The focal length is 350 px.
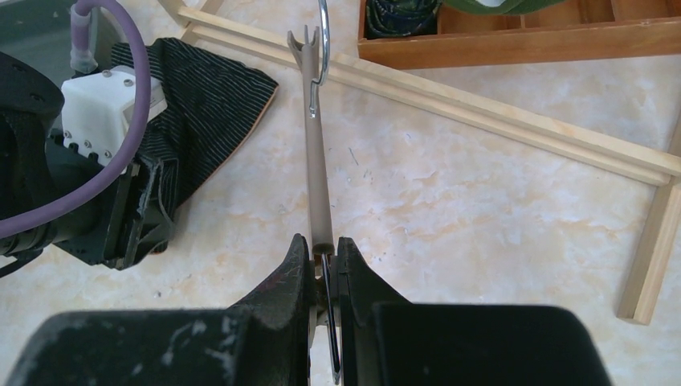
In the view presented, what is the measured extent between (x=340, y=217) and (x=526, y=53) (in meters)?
0.272

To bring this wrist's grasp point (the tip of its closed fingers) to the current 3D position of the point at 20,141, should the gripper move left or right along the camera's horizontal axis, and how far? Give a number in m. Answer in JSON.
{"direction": "left", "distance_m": 0.162}

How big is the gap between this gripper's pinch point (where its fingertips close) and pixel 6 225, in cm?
17.4

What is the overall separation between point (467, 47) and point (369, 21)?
4.44 inches

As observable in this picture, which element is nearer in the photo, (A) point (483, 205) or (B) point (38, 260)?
(A) point (483, 205)

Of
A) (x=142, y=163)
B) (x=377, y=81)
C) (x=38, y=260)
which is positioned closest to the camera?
(x=142, y=163)

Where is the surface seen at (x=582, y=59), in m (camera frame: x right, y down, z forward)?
(0.267, -0.150, 0.379)

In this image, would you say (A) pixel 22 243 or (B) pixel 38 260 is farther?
(B) pixel 38 260

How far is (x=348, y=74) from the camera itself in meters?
0.412

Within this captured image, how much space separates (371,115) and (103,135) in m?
0.267

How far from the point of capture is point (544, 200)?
13.57 inches

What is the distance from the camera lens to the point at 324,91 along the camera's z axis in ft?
1.415

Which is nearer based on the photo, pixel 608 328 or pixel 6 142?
pixel 6 142

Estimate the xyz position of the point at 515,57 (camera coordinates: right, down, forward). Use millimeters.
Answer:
(196, -155, 386)

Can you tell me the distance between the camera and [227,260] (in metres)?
0.389

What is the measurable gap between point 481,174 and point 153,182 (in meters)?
0.313

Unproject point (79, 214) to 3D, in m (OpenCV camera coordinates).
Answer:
(-0.189, 0.014, 0.248)

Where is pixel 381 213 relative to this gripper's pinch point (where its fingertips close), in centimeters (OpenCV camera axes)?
(4.8, -0.1, 22.3)

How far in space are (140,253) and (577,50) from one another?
489 millimetres

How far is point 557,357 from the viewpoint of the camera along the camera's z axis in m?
0.031

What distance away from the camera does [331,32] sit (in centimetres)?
45.7

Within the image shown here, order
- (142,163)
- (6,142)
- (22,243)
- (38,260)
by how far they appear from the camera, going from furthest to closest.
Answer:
(38,260)
(142,163)
(22,243)
(6,142)

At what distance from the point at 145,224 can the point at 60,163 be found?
0.080 meters

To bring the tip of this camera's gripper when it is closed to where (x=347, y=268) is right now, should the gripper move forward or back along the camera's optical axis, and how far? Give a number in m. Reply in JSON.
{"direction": "back", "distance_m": 0.044}

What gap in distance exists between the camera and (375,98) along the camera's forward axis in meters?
0.415

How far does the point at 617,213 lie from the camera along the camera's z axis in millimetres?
329

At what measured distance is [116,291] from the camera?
1.322 feet
